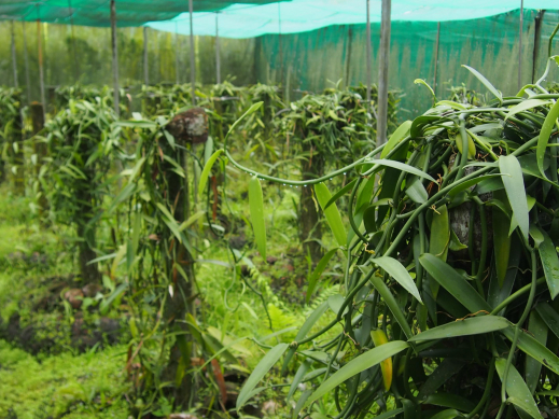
In camera coordinates, the long green leaf at x=358, y=367 has a depth of one hundred twenty centimetres.
The z-distance from the camera to the spot at pixel x=515, y=255 is one hundred twenty-two centimetres.
The distance between the lens and the spot at pixel x=441, y=157 is one hundred twenty-six centimetres.
The spot at pixel x=456, y=350 and the spot at pixel x=441, y=157 sit about thirty-one centimetres from each other.
